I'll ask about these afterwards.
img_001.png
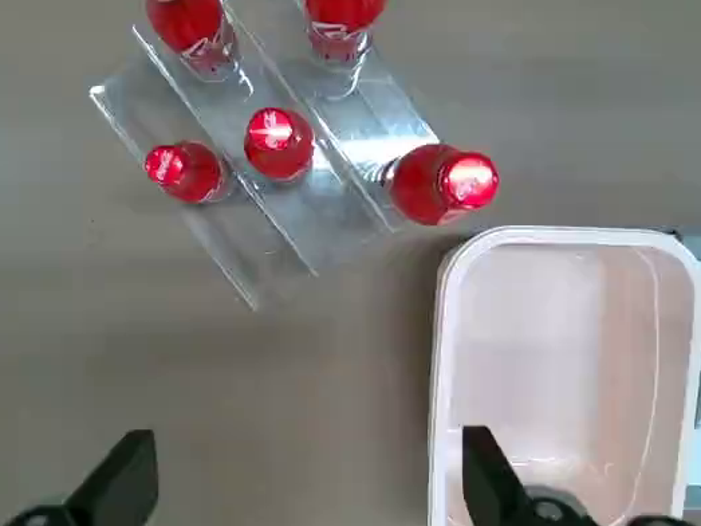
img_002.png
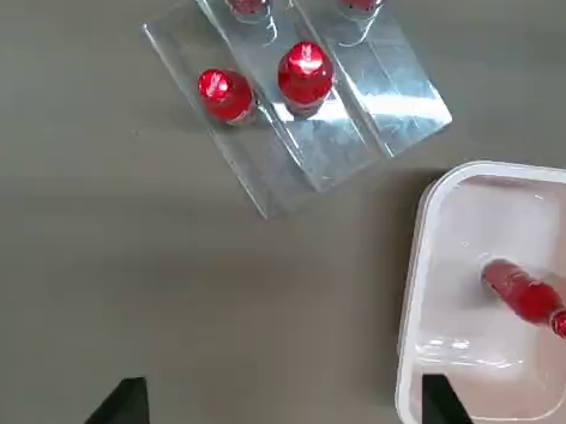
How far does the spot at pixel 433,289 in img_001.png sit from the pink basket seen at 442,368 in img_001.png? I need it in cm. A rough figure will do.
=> approximately 15 cm
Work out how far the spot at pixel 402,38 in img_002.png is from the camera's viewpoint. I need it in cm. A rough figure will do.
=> approximately 59 cm
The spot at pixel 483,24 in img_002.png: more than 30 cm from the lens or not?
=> yes
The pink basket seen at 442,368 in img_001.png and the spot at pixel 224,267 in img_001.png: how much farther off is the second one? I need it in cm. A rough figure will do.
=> approximately 12 cm
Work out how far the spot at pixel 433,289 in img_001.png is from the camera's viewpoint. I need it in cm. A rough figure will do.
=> approximately 59 cm
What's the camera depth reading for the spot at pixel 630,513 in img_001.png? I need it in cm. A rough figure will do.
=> approximately 55 cm
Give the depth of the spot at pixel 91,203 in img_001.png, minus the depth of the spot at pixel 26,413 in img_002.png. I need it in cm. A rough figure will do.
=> -15 cm
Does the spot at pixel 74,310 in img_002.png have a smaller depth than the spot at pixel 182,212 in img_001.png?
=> no
